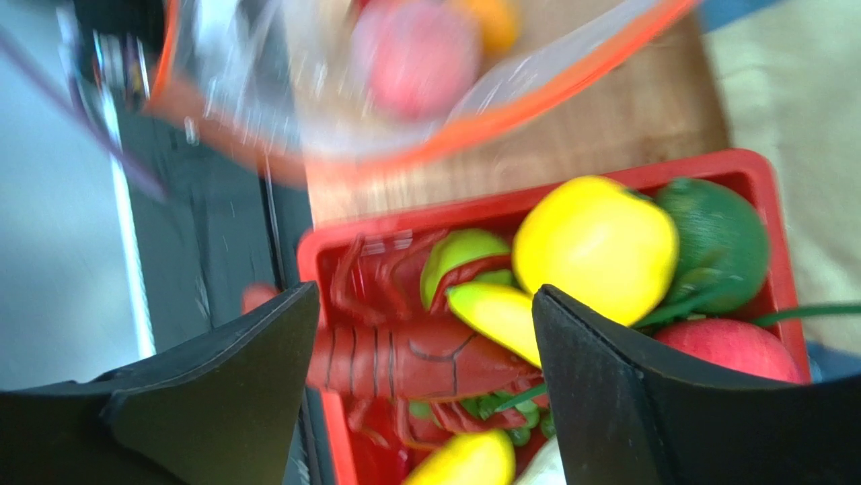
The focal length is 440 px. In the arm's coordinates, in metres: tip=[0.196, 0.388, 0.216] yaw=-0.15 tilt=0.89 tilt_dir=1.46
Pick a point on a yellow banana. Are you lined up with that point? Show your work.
Yellow banana: pixel (492, 307)
Spot straight below the gripper: (438, 269)
Offset right in the picture ≈ 0.030 m
Offset up in the picture ≈ -0.019 m
Picture right, in the arm's axes = (cos(yaw), sin(yaw)) = (cos(-0.15), sin(-0.15)) = (0.989, -0.149)
Picture up, in the arm's axes = (-sin(yaw), cos(yaw)) = (0.149, 0.989)
Move = offset right × picture right + offset up × picture up = 0.030 × (0.989, -0.149) + (-0.019) × (0.149, 0.989) = (0.027, -0.023) m
New position = tip + move = (0.196, 0.388) + (0.027, -0.023) = (0.223, 0.365) m
Distance to move = √(0.027² + (-0.023)²) = 0.035 m
Lined up (within 0.02 m)? 0.035 ≥ 0.02, so no
